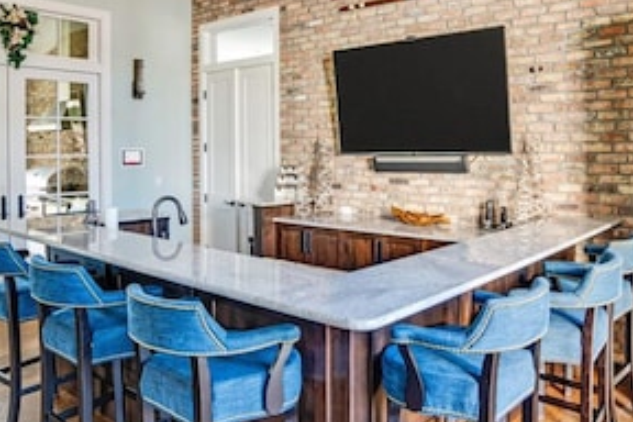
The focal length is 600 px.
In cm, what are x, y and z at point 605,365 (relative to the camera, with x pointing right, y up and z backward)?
(131, -69, -270)

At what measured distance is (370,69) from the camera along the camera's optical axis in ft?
16.2

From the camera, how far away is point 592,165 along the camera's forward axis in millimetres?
3886

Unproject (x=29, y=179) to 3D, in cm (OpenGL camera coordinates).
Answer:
(-263, 32, -569)

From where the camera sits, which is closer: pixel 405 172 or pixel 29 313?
pixel 29 313

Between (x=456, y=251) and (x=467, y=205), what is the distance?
1827mm

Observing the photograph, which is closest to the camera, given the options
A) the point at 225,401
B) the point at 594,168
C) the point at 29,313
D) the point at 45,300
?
the point at 225,401

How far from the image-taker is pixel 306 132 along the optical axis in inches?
222

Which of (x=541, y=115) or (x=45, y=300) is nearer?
(x=45, y=300)

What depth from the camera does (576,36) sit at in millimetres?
3869

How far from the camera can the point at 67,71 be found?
5849mm

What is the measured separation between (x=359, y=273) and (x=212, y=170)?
4.62 m

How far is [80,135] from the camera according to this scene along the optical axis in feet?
19.8

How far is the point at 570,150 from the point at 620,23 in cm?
88

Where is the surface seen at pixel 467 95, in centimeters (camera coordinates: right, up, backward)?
(114, 88, -441)

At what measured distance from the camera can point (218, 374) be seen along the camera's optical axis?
2000mm

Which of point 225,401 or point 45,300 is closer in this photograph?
point 225,401

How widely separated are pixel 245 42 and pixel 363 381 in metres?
5.06

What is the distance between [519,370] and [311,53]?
13.3 feet

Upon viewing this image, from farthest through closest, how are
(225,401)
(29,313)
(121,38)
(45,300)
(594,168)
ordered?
1. (121,38)
2. (594,168)
3. (29,313)
4. (45,300)
5. (225,401)

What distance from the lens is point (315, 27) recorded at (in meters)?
5.44

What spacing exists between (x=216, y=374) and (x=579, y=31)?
328 cm

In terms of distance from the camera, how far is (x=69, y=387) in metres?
3.69
